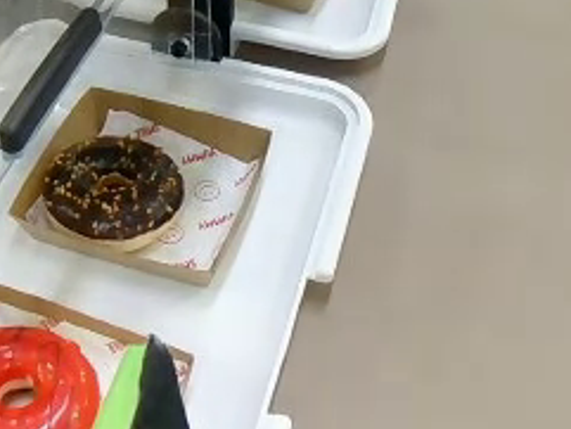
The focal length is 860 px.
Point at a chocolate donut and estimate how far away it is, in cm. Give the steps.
Position in the image: (112, 190)
Endpoints: (43, 190), (183, 190)
Apparent size = 183 − 43 = 140 px
Physical size ≈ 9.2 cm
Distance from the camera = focal length × physical size ÷ apparent size = 860 × 9.2 ÷ 140 = 56.5 cm
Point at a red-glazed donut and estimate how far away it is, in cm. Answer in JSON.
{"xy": [1, 427], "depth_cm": 40.6}
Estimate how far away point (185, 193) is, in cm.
57.2
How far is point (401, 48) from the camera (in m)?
0.735
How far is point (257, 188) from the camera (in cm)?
58.0
